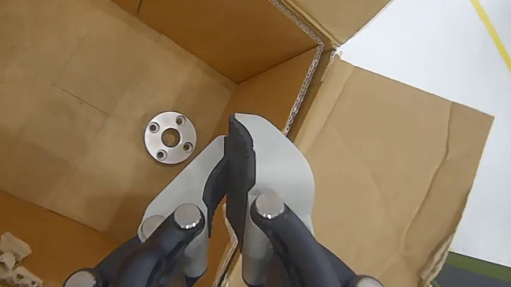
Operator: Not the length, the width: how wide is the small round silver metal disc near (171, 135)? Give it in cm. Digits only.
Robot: 5.7
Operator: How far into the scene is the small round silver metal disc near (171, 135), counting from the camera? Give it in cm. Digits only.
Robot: 33.6
